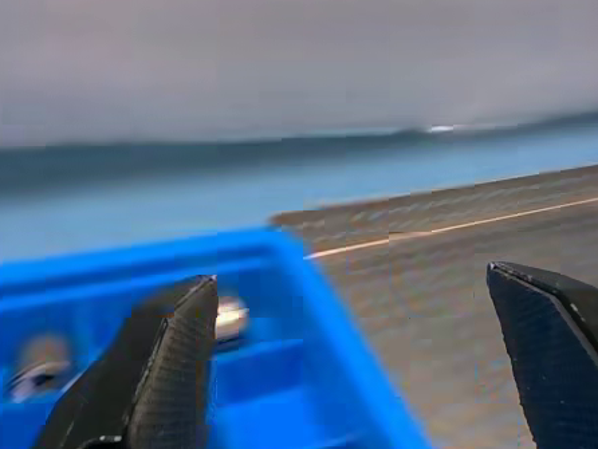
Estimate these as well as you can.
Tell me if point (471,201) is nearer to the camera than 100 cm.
yes
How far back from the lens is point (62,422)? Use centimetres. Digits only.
6.3
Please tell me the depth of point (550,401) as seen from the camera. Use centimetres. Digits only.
8.1
